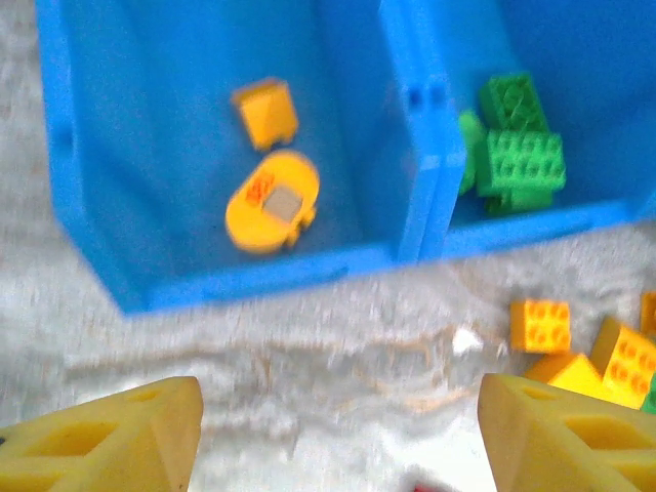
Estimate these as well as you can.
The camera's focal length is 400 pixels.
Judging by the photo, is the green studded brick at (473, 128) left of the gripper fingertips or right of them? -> right
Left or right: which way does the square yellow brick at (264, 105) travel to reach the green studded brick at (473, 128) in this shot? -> right
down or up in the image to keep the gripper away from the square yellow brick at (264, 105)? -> down
